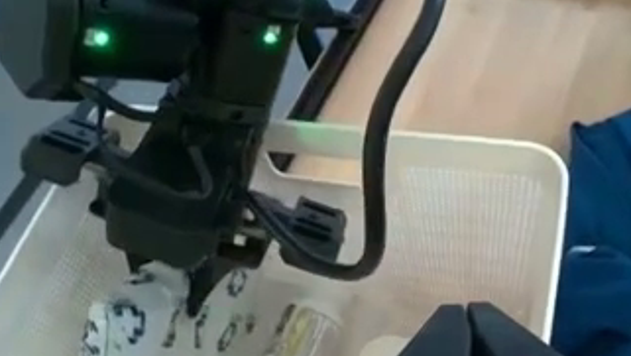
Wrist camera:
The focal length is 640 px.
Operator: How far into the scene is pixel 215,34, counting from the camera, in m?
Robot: 0.317
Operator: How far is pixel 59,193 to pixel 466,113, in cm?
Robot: 38.9
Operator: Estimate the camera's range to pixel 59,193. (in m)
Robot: 0.417
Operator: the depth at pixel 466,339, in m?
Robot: 0.086
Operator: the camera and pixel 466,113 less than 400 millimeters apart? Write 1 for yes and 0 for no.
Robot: 0
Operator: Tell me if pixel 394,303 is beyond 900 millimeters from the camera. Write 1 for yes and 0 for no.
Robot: 0
